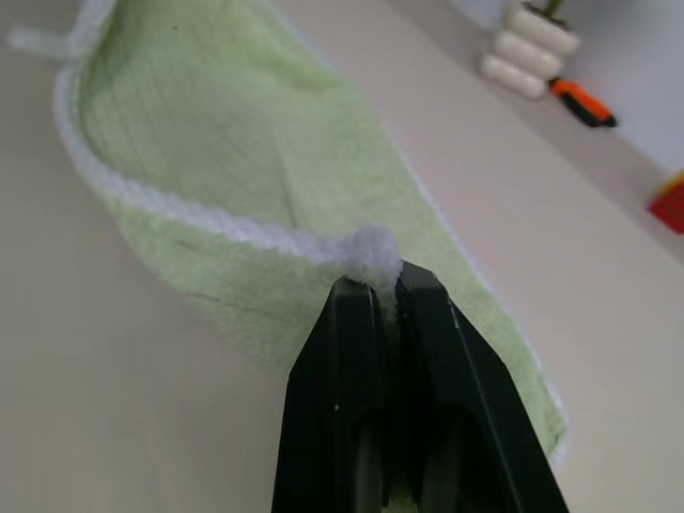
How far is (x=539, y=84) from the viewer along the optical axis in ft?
1.676

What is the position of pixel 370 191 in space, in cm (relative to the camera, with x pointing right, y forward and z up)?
(1.7, 23.1, 3.5)

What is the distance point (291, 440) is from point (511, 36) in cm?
53.9

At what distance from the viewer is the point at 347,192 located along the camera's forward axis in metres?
0.222

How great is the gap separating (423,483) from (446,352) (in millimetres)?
20

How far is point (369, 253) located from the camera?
0.085 meters

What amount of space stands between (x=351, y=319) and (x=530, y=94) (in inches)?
21.42

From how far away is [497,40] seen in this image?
481 millimetres

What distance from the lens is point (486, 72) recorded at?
502 millimetres

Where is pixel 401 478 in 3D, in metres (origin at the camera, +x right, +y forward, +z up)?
(0.010, 0.065, -0.035)

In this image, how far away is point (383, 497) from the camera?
0.197 feet

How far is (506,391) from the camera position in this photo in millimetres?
61

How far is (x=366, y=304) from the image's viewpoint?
2.85 inches

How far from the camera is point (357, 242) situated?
90 mm

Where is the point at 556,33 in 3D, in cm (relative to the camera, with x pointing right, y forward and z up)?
(24.2, 46.5, 24.8)
